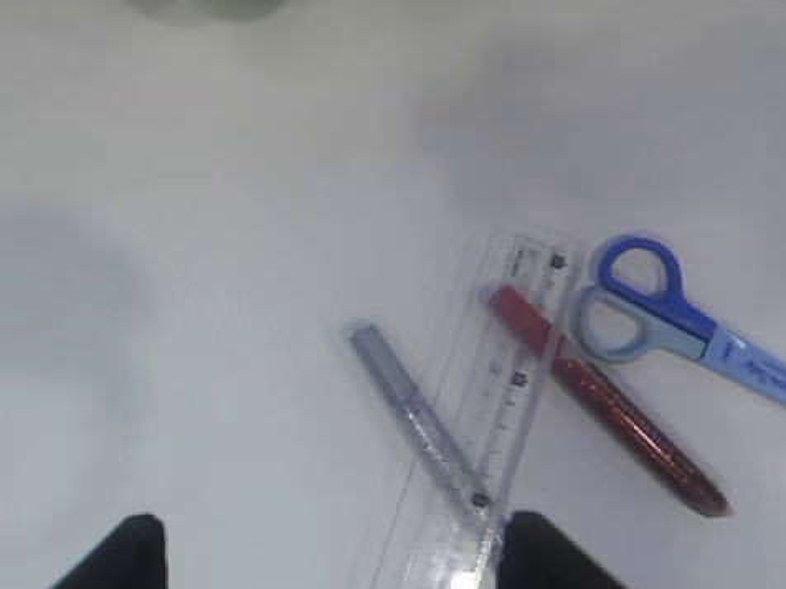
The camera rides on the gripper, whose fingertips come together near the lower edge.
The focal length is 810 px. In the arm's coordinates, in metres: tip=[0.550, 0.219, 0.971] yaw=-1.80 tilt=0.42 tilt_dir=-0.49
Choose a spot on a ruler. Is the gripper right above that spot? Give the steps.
Ruler: at (473, 434)
Spot straight below the gripper: (267, 453)
Error right in the picture ≈ 0.082 m
Error up in the picture ≈ 0.008 m
Picture right, in the arm's axes = (cos(yaw), sin(yaw)) = (cos(-1.80), sin(-1.80)) = (-0.227, -0.974)
Picture up, in the arm's axes = (-sin(yaw), cos(yaw)) = (0.974, -0.227)
Move = error right · picture right + error up · picture up = 0.082 · (-0.227, -0.974) + 0.008 · (0.974, -0.227) = (-0.011, -0.082) m
Target = tip + move = (0.550, 0.219) + (-0.011, -0.082) = (0.539, 0.137) m
Length of the move = √((-0.011)² + (-0.082)²) = 0.083 m
Lined up (within 0.02 m)? 0.083 ≥ 0.02, so no
